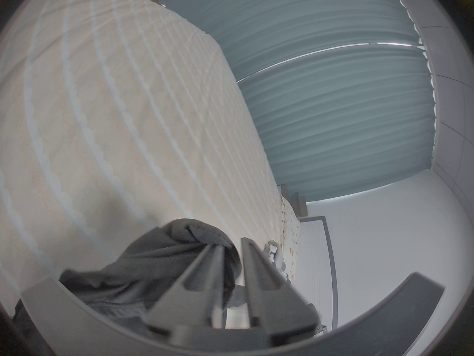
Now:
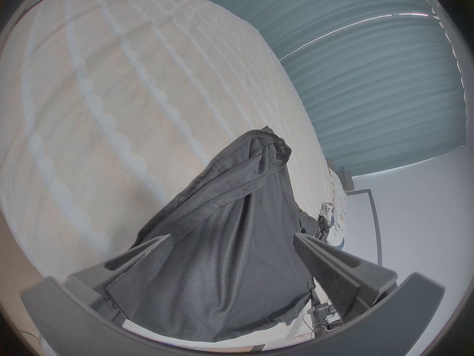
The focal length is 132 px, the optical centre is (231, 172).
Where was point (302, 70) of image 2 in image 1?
[263, 93]
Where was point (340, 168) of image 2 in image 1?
[294, 193]
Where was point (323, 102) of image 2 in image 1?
[281, 128]
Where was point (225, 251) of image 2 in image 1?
out of view
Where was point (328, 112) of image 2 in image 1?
[285, 139]
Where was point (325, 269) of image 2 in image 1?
on the gripper
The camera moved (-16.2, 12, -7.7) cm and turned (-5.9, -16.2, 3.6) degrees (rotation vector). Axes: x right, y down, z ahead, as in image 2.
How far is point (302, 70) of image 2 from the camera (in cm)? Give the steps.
Match in image 1: (263, 93)
Lens distortion: too large to triangulate
Depth ≈ 102.8 cm
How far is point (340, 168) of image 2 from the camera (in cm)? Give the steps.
Match in image 1: (294, 193)
Lens distortion: too large to triangulate
Depth ≈ 147.7 cm
